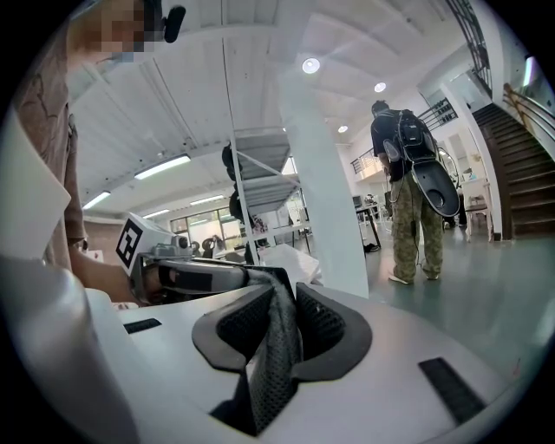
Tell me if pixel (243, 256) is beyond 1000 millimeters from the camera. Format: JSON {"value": true}
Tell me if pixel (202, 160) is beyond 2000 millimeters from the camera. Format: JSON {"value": true}
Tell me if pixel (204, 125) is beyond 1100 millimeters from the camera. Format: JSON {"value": true}
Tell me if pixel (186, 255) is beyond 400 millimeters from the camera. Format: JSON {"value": false}
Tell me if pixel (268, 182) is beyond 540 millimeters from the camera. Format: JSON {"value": true}
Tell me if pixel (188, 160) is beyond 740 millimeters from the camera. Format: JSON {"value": true}
